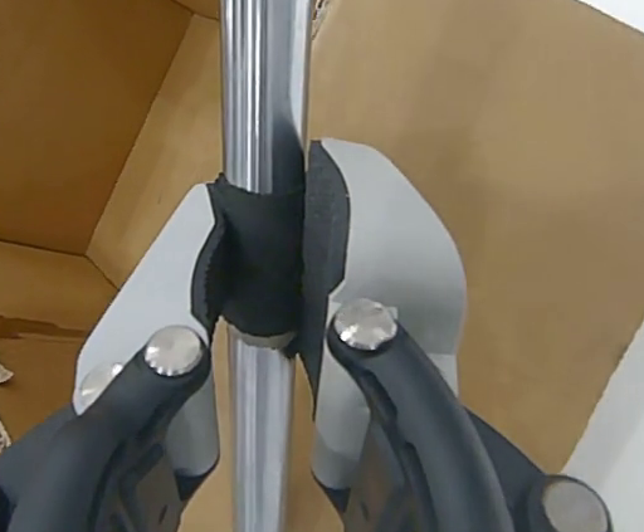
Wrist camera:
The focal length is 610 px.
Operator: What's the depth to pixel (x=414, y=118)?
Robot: 0.177 m
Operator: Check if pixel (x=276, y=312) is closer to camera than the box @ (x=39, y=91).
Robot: yes
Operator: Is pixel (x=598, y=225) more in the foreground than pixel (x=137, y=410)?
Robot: no
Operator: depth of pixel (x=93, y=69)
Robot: 0.416 m
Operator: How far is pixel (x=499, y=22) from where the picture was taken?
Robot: 0.170 m
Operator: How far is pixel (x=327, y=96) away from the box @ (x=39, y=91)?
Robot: 0.301 m
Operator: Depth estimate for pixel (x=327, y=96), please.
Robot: 0.175 m
